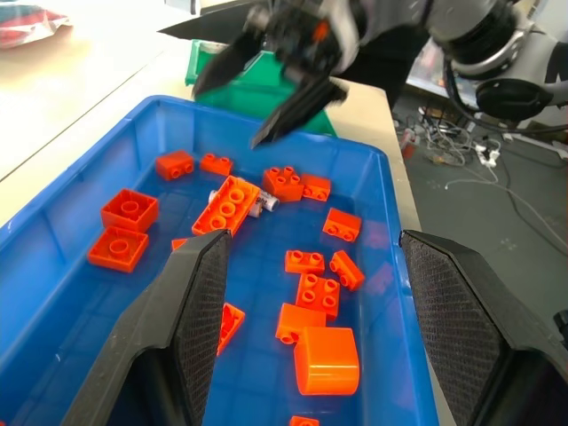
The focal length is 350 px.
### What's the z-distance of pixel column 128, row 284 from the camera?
9.3 in.

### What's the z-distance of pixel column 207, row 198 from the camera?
12.4 in.

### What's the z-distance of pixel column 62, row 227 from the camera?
8.6 in.

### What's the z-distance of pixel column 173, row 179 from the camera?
12.8 in.

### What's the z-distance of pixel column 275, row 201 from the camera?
12.3 in.

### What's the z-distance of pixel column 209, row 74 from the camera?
11.1 in.

